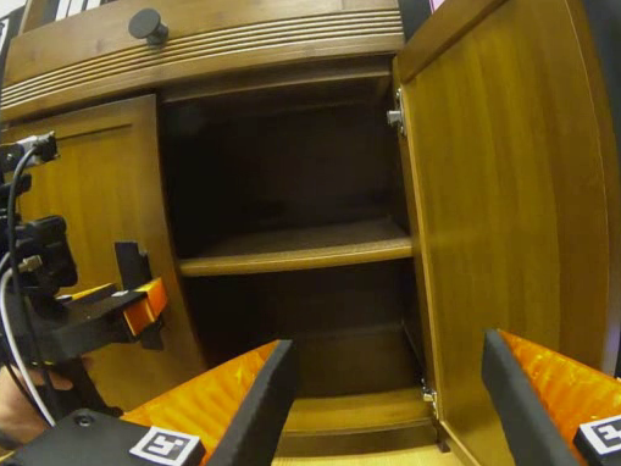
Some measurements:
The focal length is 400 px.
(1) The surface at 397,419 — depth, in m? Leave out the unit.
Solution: 0.526
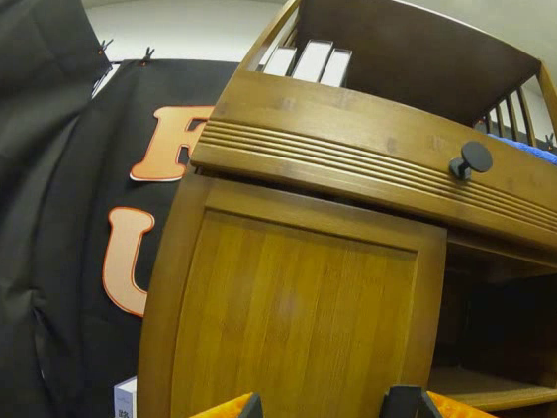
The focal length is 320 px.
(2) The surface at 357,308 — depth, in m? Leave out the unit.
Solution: 0.264
